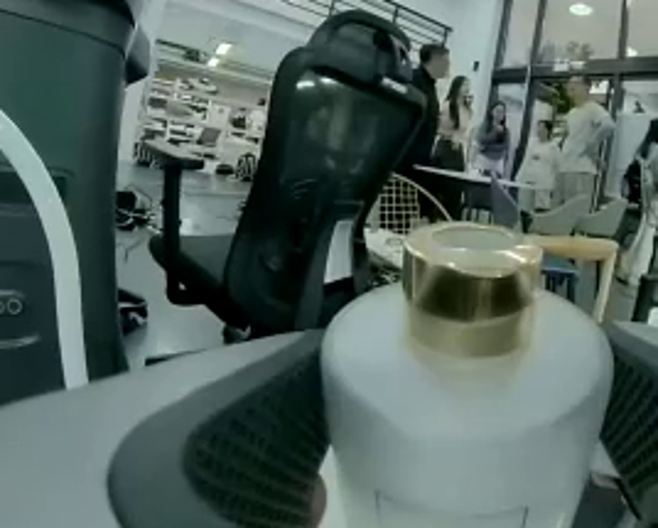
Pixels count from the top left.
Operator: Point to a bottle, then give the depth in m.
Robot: (467, 453), 0.08 m
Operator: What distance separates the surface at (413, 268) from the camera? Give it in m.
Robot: Looks like 0.09 m.
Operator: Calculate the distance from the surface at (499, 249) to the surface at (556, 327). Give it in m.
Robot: They're about 0.03 m apart.
